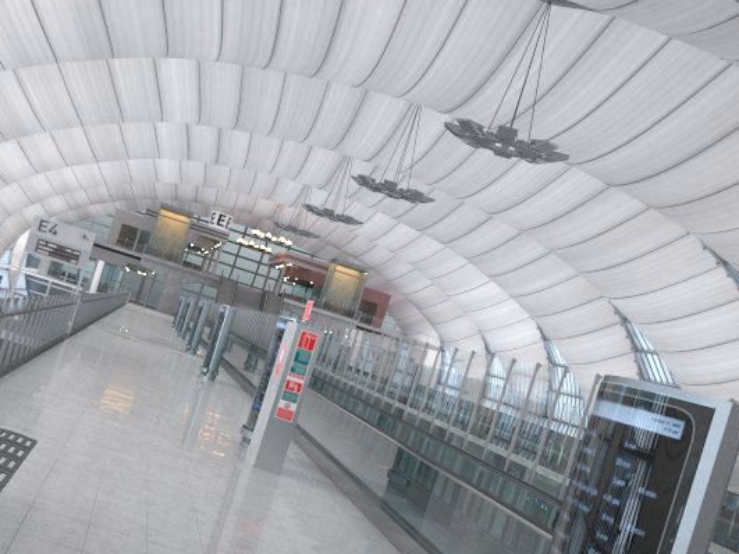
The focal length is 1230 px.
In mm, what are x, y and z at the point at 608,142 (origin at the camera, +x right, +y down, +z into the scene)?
(8725, -4915, 46656)

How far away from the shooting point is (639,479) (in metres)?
4.51

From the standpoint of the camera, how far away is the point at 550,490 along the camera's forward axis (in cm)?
1312

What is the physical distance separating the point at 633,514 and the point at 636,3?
28497mm

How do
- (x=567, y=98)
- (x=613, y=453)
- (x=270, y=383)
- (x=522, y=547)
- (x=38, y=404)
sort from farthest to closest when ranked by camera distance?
(x=567, y=98)
(x=270, y=383)
(x=38, y=404)
(x=522, y=547)
(x=613, y=453)

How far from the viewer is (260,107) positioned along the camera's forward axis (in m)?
61.9

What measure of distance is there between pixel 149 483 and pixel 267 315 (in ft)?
119

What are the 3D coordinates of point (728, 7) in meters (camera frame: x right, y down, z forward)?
(8.27, -6.24, 29.85)

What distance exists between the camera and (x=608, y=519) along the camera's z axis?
15.0ft

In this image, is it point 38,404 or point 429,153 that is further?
point 429,153

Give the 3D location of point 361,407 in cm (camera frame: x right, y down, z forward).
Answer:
(-16, 240, 2275)

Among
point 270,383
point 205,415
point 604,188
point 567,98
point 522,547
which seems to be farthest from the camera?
point 604,188

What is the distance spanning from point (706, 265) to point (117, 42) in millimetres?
32398

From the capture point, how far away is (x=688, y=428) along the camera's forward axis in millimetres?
4400

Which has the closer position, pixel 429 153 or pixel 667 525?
pixel 667 525

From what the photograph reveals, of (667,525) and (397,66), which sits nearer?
(667,525)

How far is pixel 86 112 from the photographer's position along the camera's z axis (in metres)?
61.9

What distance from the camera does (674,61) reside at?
41.7 meters

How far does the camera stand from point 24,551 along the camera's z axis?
692 centimetres

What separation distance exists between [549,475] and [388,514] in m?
1.82

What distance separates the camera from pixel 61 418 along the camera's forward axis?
13512mm

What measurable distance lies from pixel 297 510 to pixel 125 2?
32.8 m

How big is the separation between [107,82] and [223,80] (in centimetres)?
566
